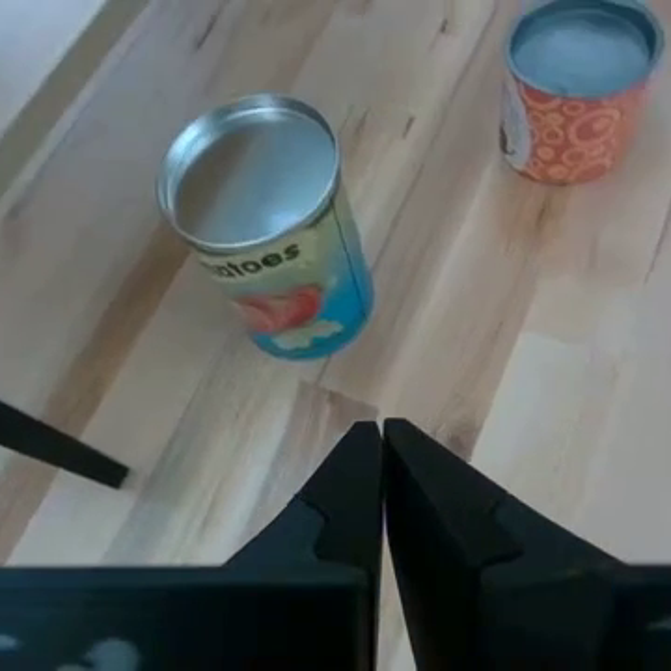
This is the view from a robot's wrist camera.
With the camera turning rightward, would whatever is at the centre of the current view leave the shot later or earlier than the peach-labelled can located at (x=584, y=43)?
earlier
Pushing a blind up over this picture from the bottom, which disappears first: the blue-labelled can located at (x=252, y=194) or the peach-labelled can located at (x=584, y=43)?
the blue-labelled can
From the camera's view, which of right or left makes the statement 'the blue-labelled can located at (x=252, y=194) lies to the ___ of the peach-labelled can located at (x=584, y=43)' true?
left
